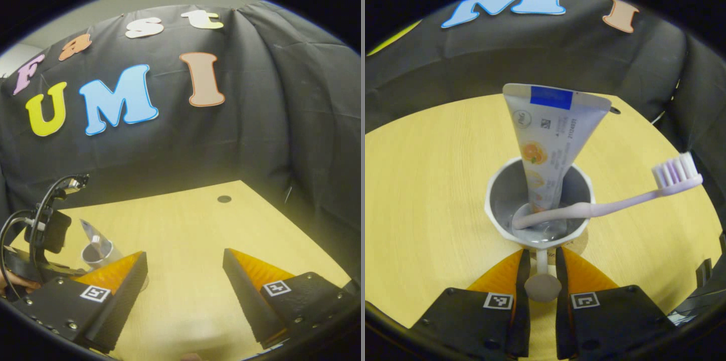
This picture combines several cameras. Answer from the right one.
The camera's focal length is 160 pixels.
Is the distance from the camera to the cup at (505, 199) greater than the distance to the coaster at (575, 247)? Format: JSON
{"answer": false}
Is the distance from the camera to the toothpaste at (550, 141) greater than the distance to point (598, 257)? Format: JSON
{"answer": false}
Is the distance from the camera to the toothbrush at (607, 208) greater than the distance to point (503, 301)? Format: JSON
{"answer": true}
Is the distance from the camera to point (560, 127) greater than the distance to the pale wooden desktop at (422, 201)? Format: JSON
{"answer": false}
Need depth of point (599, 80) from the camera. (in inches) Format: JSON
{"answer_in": 18.3}
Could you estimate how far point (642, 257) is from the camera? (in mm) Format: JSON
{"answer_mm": 206}
